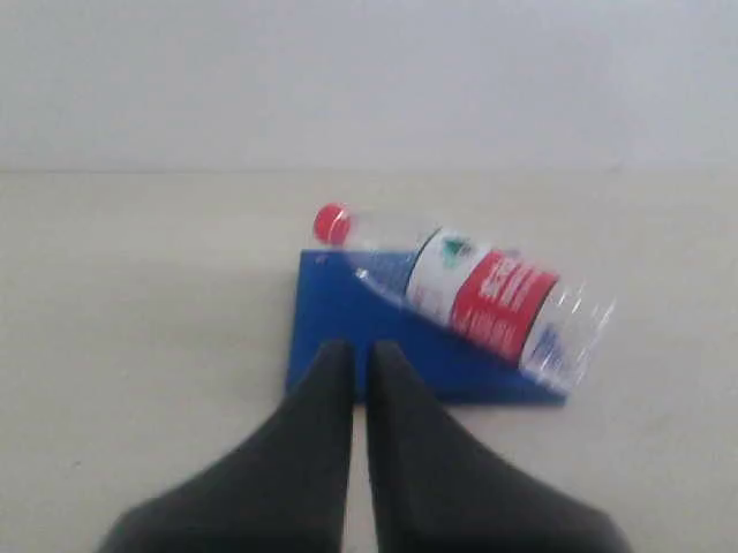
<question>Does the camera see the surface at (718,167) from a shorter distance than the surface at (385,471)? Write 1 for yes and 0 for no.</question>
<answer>0</answer>
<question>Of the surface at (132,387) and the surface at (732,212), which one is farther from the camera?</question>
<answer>surface at (732,212)</answer>
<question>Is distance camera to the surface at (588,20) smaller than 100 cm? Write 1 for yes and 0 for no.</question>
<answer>1</answer>
